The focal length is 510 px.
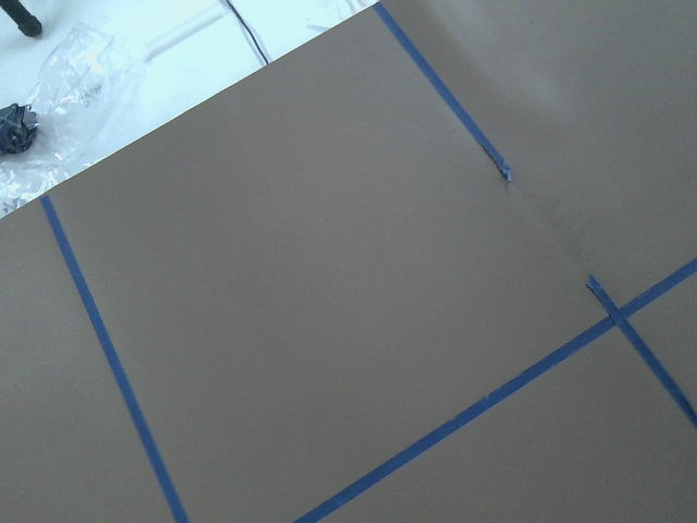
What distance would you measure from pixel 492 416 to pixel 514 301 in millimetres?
103

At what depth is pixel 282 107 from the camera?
1.725 ft

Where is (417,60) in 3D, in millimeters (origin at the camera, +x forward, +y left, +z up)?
(534, -72, 215)

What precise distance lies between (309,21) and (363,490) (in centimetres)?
55.3

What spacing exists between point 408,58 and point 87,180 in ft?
1.164

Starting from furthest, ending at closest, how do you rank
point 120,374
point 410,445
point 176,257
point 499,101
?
point 499,101 → point 176,257 → point 120,374 → point 410,445

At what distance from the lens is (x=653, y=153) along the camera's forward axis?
0.491 m

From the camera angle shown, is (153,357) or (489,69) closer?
(153,357)

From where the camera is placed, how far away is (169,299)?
0.471 meters

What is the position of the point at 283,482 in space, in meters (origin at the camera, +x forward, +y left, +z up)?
(0.420, 0.054, -0.181)

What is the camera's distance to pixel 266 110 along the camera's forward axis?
526mm

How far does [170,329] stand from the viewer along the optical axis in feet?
1.516

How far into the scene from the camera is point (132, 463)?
0.430 metres

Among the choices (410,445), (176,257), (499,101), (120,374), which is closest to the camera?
(410,445)

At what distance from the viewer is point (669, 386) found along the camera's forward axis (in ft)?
1.402

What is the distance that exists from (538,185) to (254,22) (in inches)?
16.62

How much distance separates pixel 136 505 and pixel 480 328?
32.8 cm

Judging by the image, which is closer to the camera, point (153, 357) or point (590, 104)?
point (153, 357)

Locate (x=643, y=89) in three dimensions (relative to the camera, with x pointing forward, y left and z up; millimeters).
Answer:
(512, -298, 177)

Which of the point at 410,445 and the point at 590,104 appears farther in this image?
the point at 590,104

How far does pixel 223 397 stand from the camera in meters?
0.443

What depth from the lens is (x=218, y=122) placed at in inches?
20.63

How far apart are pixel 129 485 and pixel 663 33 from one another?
0.680 meters
